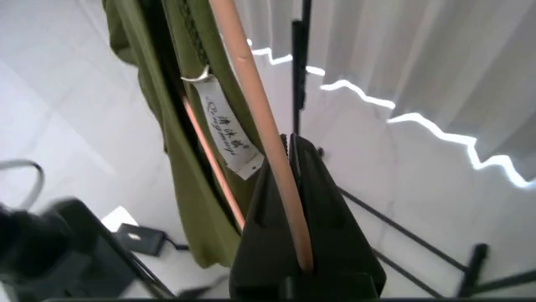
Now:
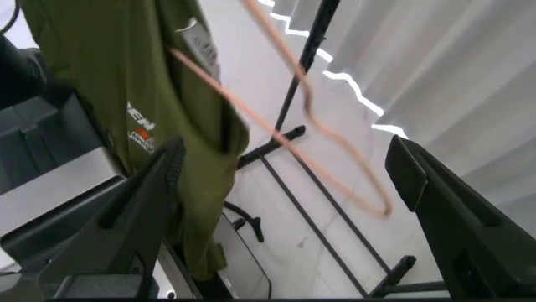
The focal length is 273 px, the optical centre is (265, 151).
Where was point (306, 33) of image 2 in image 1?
[289, 56]
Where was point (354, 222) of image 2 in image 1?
[406, 227]
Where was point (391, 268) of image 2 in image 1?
[464, 263]
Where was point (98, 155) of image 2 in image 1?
[137, 291]
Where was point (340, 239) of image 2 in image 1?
[398, 250]
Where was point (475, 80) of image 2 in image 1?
[474, 44]
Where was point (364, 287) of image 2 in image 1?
[441, 292]
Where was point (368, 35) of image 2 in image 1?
[349, 39]
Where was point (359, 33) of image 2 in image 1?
[341, 40]
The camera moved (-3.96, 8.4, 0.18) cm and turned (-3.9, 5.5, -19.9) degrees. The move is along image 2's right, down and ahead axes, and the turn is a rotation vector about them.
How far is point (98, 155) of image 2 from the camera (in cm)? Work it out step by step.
Same point in image 1: (137, 291)
Lens distortion: small
Corrected for the turn = (137, 291) rotated by (3.9, -5.5, 19.9) degrees = (69, 219)
Parallax in y = 219 - 155 = 64 px
Pixels from centre = 219 - 151 = 68 px
Depth = (focal length × move down - pixels from centre × move ahead) / parallax = (273 × 8.4 - 68 × 0.18) / 64 = (2293.2 - 12.24) / 64 = 2280.96 / 64 = 35.6 cm
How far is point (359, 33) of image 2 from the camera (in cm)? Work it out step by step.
Same point in image 1: (341, 40)
Lens distortion: small
Corrected for the turn = (341, 40) rotated by (3.9, -5.5, 19.9) degrees = (352, 50)
Parallax in y = 50 - 33 = 17 px
Pixels from centre = 50 - 151 = -101 px
Depth = (focal length × move down - pixels from centre × move ahead) / parallax = (273 × 8.4 - (-101) × 0.18) / 17 = (2293.2 - (-18.18)) / 17 = 2311.38 / 17 = 136.0 cm
